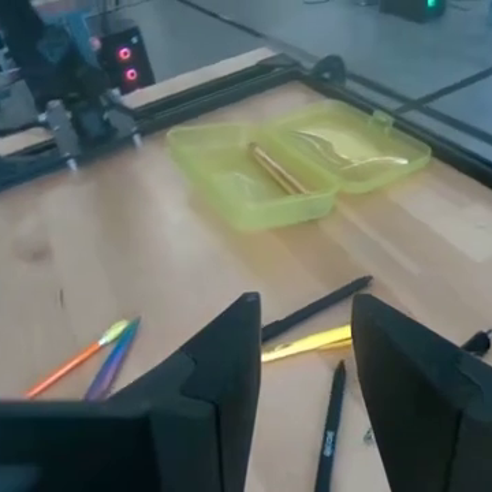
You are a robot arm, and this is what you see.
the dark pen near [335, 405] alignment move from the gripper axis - Right: 1.8 inches, down: 7.3 inches
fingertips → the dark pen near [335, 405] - 10.6 inches
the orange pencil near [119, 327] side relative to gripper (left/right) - Left
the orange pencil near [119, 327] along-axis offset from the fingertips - 11.1 inches
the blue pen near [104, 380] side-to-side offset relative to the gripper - Left: 5.9 inches
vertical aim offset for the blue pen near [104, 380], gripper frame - Down: 7.7 inches
